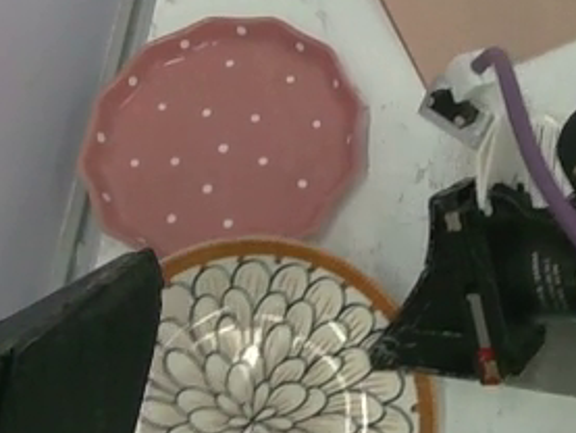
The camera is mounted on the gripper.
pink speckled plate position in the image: (223,132)
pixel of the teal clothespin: not found
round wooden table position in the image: round wooden table not visible
